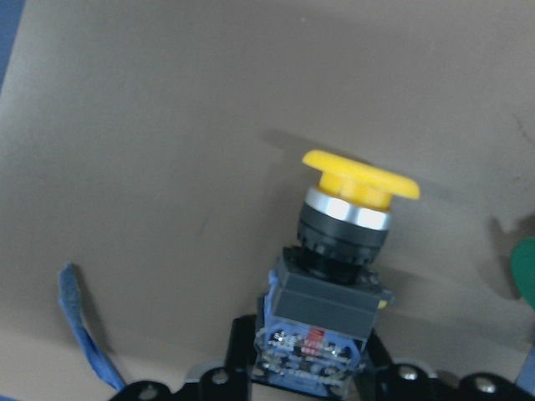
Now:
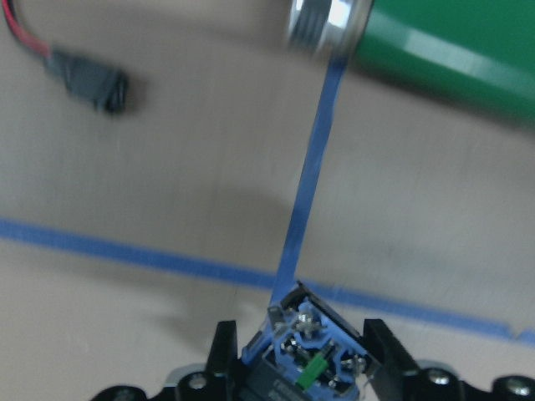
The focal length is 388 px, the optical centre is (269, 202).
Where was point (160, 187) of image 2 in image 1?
out of view
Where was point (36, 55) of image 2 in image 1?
out of view
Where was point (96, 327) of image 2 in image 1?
[453, 22]
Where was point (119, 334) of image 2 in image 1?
[481, 41]
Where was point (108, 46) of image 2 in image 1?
out of view
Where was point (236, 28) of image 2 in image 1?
out of view
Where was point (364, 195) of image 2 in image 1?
out of view
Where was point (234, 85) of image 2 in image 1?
out of view
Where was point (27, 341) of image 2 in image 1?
[356, 25]
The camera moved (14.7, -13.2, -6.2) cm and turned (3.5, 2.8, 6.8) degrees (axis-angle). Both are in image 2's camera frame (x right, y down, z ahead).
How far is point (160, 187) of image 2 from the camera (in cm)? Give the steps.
Match in image 1: out of view, so can't triangulate
Depth ≈ 20.8 cm
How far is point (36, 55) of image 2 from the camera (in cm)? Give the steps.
Match in image 1: out of view, so can't triangulate
Depth ≈ 19.4 cm
